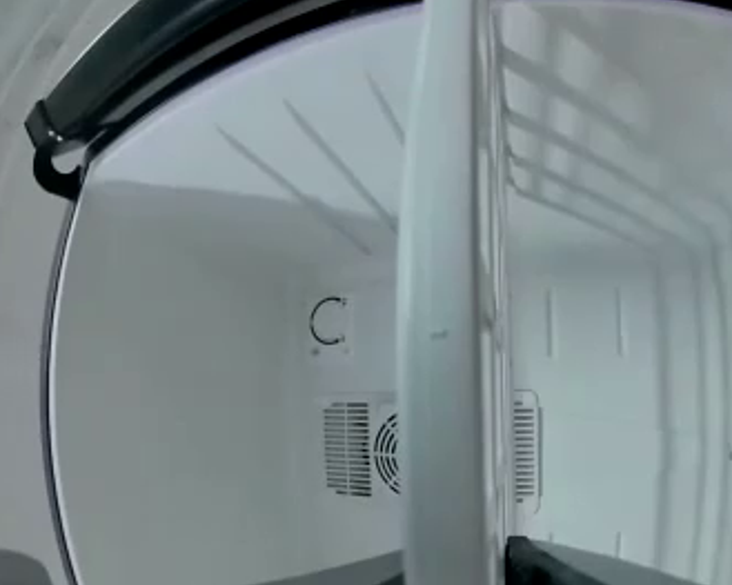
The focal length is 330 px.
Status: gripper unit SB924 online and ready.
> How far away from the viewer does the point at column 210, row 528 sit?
214 mm
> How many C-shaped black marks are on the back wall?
There is one C-shaped black mark on the back wall.
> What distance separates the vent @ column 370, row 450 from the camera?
278 mm
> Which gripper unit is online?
Unit SB924.
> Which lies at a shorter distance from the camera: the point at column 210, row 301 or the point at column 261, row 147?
the point at column 261, row 147
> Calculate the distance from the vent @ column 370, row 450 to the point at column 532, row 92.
277 mm
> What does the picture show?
It shows the empty white interior of what looks like a small fridge or cooler, with vents on the back wall, a pale divider down the middle and a dark rim.
